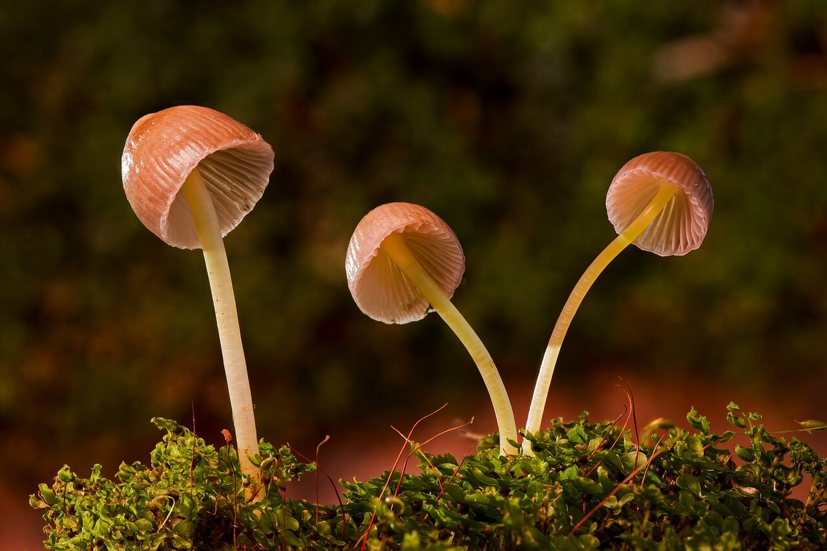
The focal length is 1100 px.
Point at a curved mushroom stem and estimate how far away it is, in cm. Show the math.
Pixel: (223, 316)
Endpoints: (196, 167), (253, 480)
Apparent size = sqrt((253 - 196)^2 + (480 - 167)^2) = 318 px
True size ≈ 3.2 cm
Distance from the camera = focal length * true size / apparent size = 1100 * 3.2 / 318 = 11.1 cm
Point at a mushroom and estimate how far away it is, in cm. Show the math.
Pixel: (200, 211)
Endpoints: (180, 108), (256, 472)
Apparent size = sqrt((256 - 180)^2 + (472 - 108)^2) = 372 px
True size ≈ 3.8 cm
Distance from the camera = focal length * true size / apparent size = 1100 * 3.8 / 372 = 11.2 cm
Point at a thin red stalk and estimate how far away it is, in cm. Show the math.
Pixel: (393, 471)
Endpoints: (362, 550), (446, 403)
Apparent size = sqrt((446 - 362)^2 + (550 - 403)^2) = 169 px
True size ≈ 1.6 cm
Distance from the camera = focal length * true size / apparent size = 1100 * 1.6 / 169 = 10.4 cm
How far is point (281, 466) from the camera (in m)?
0.112
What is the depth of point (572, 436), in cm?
11.4
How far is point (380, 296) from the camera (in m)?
0.123
